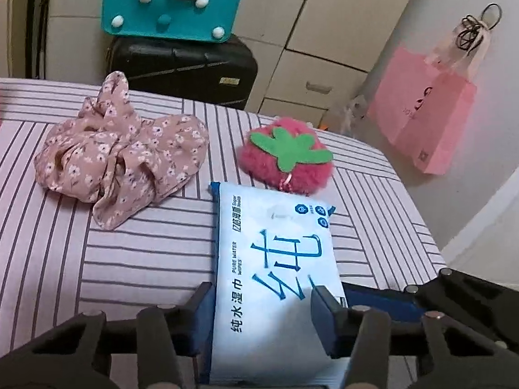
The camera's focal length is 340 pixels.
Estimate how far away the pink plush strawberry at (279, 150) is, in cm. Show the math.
Real size ≈ 6.6 cm
Opposite edges: (248, 133), (329, 178)
Size in pixels = √((329 - 248)² + (178 - 133)²) = 93 px
Depth = focal length · real size / size in pixels = 340 · 6.6 / 93 = 24.1 cm
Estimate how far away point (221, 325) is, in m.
0.139
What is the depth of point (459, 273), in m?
0.167
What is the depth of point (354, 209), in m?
0.261
